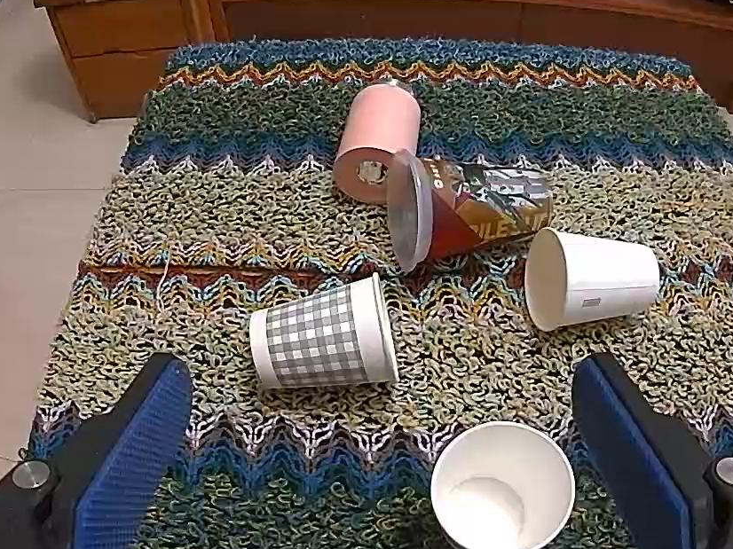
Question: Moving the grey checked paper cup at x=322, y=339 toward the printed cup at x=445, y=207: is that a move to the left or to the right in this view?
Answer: right

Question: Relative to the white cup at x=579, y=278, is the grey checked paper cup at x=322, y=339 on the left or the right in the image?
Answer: left

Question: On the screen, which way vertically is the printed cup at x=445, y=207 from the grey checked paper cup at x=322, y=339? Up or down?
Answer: up

